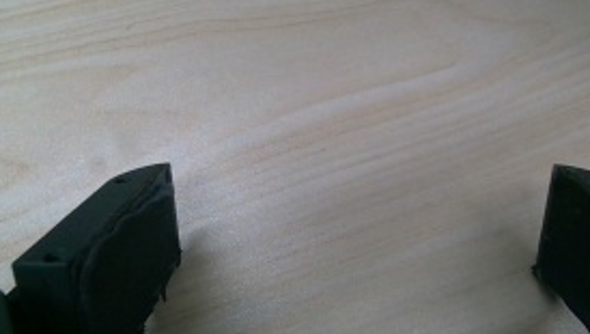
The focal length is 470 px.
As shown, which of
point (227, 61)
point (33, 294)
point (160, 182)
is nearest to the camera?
point (33, 294)

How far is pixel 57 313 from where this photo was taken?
0.062 m

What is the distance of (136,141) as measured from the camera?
0.391 feet

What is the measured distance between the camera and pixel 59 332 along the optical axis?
0.063 metres

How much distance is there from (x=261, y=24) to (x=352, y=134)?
0.046 meters

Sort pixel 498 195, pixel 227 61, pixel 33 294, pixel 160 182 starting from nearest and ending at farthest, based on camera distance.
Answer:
pixel 33 294 < pixel 160 182 < pixel 498 195 < pixel 227 61

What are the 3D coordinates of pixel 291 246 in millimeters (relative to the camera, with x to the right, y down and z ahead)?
(-1, 18, 103)

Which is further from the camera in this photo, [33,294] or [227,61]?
[227,61]

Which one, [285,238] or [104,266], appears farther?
[285,238]

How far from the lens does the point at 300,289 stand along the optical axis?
0.099 m

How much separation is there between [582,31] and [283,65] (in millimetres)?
87

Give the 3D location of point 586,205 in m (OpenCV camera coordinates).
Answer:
(0.047, 0.006, 0.073)

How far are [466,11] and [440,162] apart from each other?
0.054 metres

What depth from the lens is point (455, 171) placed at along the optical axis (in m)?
0.111

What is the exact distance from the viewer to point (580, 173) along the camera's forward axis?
7.7cm

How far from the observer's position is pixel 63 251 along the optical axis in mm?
64

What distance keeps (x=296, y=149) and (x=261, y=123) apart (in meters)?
0.012

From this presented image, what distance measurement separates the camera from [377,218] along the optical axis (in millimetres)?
106

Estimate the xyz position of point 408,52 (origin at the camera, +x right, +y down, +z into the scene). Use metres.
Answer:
(0.032, -0.032, 0.129)

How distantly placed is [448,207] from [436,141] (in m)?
0.018

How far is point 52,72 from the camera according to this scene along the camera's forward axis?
13.1 centimetres

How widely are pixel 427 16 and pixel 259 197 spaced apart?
0.245 ft
